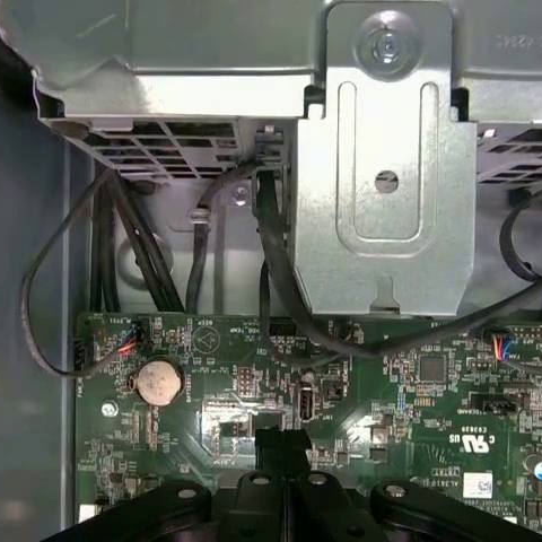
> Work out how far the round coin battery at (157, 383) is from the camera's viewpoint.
Approximately 199 mm.
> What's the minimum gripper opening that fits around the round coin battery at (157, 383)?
Approximately 20 mm.
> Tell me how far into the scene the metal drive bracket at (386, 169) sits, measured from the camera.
Approximately 120 mm.
